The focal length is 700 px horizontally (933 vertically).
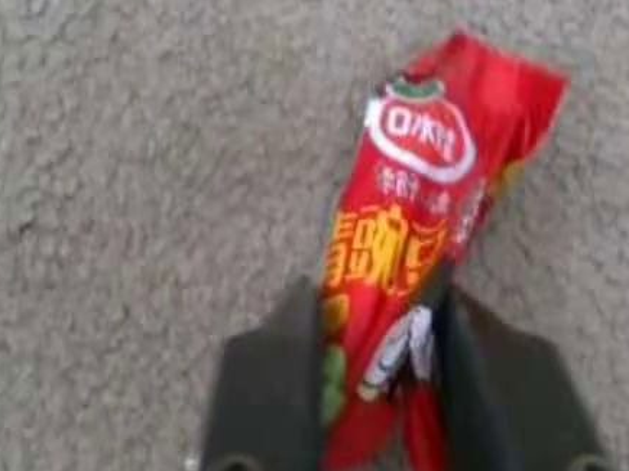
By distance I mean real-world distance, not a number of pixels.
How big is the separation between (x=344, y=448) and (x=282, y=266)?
3.0 centimetres

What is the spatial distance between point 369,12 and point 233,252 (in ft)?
0.16

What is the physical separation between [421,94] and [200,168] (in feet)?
0.15

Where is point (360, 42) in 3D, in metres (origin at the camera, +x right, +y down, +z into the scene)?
(0.010, -0.030, 0.151)

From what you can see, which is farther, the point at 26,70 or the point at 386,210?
the point at 26,70

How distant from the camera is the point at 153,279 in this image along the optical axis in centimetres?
13.4

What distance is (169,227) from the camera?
13.7cm

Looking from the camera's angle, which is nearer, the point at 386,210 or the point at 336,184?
the point at 386,210

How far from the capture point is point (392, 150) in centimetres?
11.7

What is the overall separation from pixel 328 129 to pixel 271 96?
1.3 cm

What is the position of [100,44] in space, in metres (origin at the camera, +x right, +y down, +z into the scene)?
(-0.043, -0.029, 0.145)

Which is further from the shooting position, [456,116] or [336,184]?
[336,184]

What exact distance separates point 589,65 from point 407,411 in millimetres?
74

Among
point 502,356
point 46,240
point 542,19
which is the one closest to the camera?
point 502,356

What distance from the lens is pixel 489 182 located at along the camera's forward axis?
0.396ft

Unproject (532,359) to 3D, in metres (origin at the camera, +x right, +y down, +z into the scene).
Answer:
(0.032, 0.014, 0.103)

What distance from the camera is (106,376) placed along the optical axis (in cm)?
12.8

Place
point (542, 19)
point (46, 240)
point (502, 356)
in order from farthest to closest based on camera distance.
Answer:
point (542, 19) → point (46, 240) → point (502, 356)

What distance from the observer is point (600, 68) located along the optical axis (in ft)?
0.51

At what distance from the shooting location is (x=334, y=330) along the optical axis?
0.379ft

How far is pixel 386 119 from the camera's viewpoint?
0.12 m

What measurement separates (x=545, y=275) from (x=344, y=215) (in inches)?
1.89

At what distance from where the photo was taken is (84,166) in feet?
0.45
